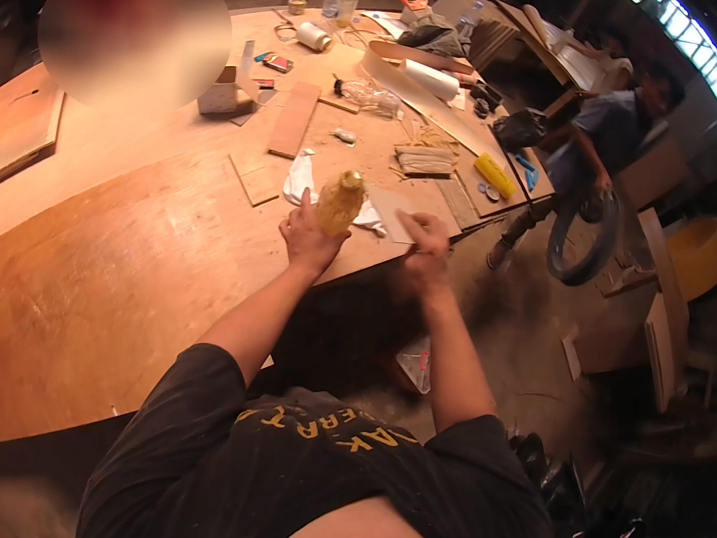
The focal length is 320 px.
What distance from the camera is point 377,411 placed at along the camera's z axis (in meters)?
1.471

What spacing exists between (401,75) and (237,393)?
3.609ft

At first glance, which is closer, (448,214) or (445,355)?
(445,355)

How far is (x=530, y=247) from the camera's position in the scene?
81.52 inches

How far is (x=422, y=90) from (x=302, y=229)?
2.639 ft

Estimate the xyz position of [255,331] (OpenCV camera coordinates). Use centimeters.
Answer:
(-13.6, 8.4, 40.0)

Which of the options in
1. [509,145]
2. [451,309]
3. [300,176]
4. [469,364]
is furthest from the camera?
[509,145]

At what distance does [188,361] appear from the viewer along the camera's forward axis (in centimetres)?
30.5

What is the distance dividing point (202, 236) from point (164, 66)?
702 mm

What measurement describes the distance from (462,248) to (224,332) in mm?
1692

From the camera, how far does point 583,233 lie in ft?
7.345

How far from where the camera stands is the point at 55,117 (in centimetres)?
58.5

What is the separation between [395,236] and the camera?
1.553 feet

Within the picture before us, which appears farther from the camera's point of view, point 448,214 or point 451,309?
point 448,214

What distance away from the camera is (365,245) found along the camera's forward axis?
0.803m

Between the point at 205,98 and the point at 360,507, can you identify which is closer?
the point at 360,507

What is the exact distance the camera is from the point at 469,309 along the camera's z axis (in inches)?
71.18

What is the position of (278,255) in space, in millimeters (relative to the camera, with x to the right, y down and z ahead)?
(-192, -32, 745)

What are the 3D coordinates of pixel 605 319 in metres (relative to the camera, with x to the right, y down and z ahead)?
(2.298, 0.462, 2.233)

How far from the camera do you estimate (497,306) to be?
1891mm

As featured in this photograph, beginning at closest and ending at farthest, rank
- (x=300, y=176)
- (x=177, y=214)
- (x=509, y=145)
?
(x=177, y=214) < (x=300, y=176) < (x=509, y=145)

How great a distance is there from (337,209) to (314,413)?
0.326 meters

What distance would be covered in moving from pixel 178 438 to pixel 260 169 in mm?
715
